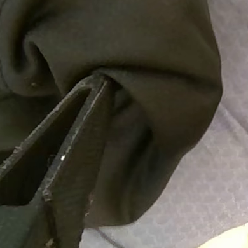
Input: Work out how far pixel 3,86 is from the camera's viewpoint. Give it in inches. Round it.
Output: 7 inches
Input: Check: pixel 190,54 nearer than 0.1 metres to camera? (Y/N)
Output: N
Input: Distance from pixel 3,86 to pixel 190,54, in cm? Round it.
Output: 7 centimetres
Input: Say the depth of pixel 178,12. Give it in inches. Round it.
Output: 6 inches
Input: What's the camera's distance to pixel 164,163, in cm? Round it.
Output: 17 centimetres
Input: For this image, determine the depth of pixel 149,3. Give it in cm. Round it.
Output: 14 centimetres
